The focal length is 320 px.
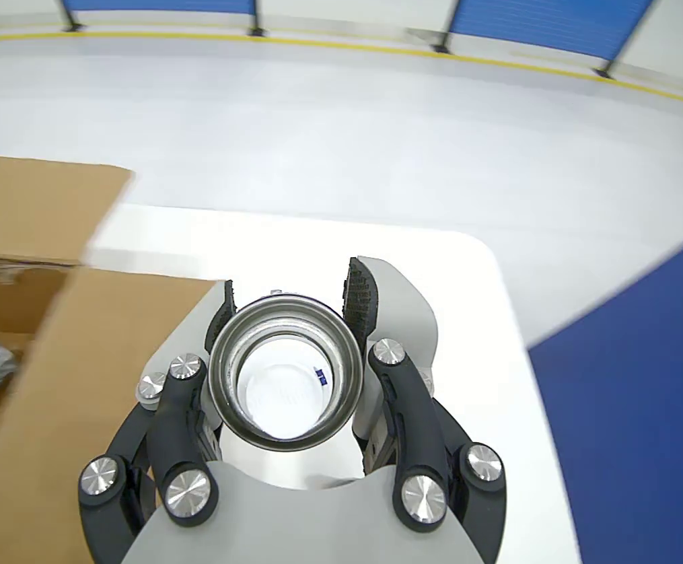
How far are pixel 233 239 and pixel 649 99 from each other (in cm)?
400.9

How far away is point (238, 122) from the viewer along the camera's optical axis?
171.9 cm

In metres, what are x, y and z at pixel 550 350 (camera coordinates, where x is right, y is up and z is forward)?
(0.498, -0.168, 0.795)

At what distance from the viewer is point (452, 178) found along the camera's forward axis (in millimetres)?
1723

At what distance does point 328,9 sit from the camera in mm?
2260

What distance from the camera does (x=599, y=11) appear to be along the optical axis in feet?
7.568

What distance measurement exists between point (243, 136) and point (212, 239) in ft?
4.705

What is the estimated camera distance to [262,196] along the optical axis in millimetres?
1446

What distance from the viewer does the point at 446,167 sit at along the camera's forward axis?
176.7cm

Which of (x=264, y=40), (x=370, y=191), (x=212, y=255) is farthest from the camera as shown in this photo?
(x=264, y=40)

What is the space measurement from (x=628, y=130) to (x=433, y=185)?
1927 millimetres

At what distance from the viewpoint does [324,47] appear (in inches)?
93.31

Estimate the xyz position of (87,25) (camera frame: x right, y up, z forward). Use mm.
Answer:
(-1883, 1900, 2128)

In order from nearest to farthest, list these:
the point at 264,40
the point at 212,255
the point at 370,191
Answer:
the point at 212,255 < the point at 370,191 < the point at 264,40

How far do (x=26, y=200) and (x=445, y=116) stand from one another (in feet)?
7.383

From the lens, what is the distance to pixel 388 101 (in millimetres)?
2059

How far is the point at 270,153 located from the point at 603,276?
5.554 feet

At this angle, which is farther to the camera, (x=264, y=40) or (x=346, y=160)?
(x=264, y=40)

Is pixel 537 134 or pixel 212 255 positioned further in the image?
pixel 537 134

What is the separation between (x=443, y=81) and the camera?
233.0 cm

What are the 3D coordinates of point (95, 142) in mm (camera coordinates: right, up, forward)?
(-1224, 686, 1486)

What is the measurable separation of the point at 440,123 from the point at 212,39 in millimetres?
1745

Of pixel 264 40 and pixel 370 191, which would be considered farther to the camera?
pixel 264 40
